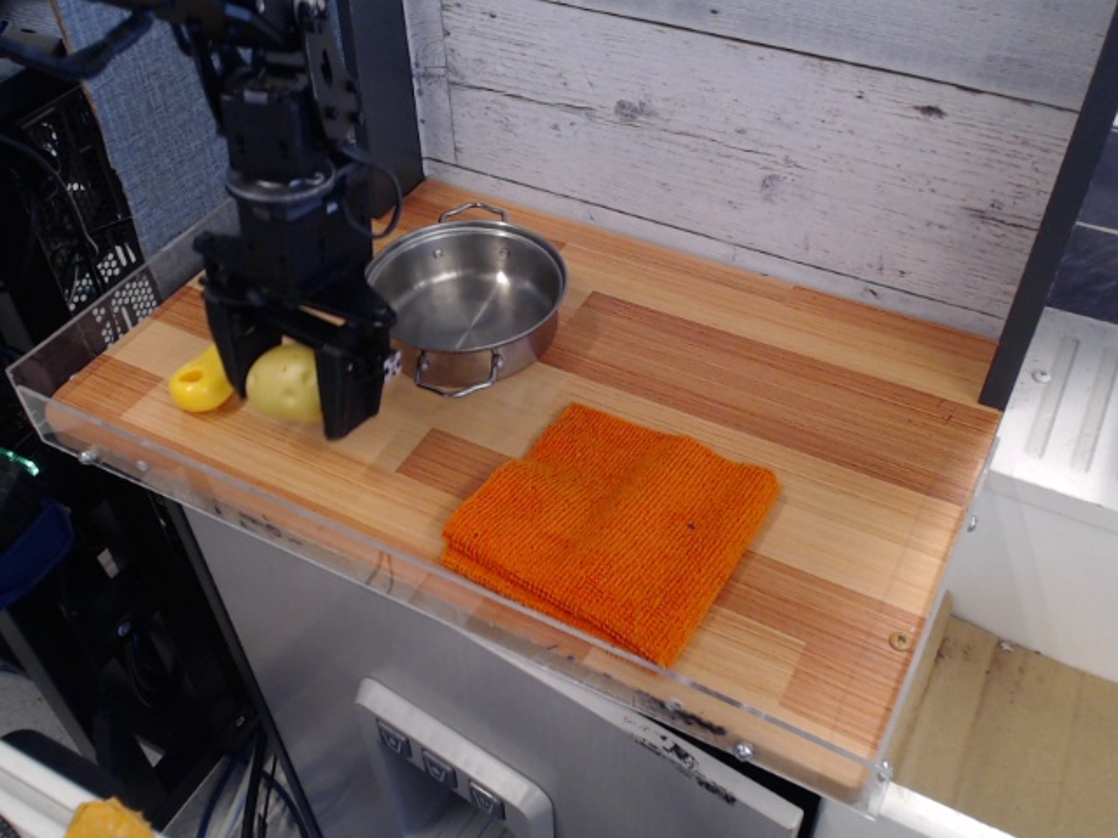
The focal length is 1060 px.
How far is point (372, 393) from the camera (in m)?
0.45
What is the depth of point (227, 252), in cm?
43.5
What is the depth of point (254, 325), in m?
0.46
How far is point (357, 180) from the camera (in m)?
0.41
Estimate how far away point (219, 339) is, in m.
0.45
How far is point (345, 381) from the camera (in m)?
0.42
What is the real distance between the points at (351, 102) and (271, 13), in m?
0.07
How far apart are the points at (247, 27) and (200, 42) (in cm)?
4.1
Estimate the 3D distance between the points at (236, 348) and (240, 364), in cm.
0.9
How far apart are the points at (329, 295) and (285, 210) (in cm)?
3.9
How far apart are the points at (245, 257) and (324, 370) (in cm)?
5.4
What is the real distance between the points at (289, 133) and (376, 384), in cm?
11.3
